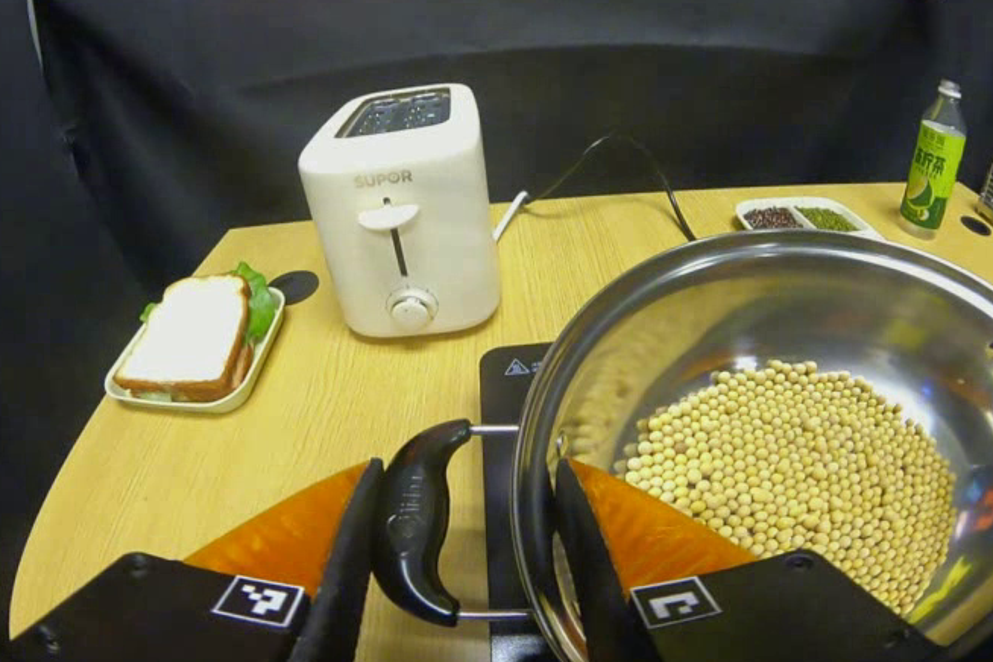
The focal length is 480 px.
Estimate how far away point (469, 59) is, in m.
0.517
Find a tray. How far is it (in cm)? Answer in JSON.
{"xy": [119, 392], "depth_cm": 27.8}
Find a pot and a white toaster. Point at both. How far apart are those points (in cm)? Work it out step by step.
Pot: at (753, 298), depth ≈ 20.9 cm
White toaster: at (389, 161), depth ≈ 28.0 cm
Difference in the image plane ≈ 20.7 cm
Depth difference = 28.0 − 20.9 = 7.1 cm
Distance = √(difference in the image plane² + depth difference²) = √(20.7² + 7.1²) = 21.9 cm
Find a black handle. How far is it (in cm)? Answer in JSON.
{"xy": [409, 521], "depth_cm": 11.4}
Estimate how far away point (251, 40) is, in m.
0.475
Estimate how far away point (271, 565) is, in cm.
7.7
